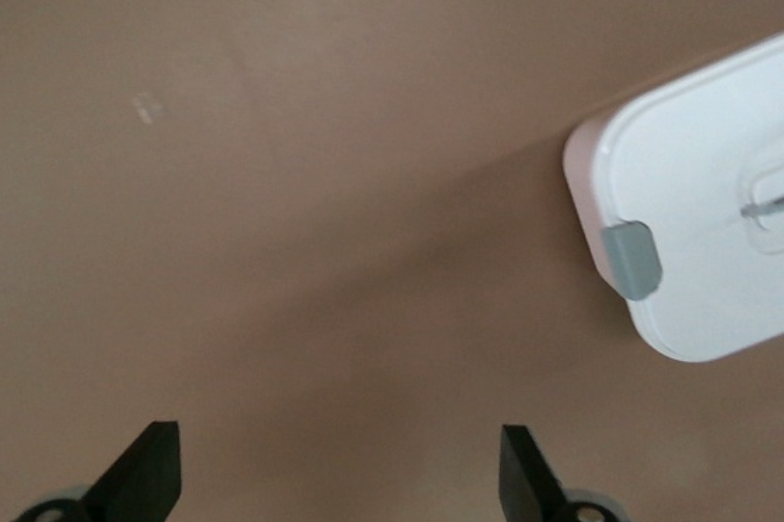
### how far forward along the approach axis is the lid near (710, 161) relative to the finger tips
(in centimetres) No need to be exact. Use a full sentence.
Moving straight along its axis, the tool tip reaches the level of the lid near (710, 161) after 27cm.

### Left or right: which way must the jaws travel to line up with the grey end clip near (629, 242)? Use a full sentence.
With the gripper as reference, the grey end clip near (629, 242) sits to the right.

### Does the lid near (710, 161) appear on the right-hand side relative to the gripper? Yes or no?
yes

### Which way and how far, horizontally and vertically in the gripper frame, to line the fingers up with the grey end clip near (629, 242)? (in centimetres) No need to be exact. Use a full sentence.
The sideways and vertical offset from the gripper's axis to the grey end clip near (629, 242) is 21cm right and 3cm up.

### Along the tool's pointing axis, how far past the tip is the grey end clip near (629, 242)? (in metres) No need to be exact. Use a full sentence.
The grey end clip near (629, 242) lies ahead of the gripper tips, along the gripper axis, by 0.27m.

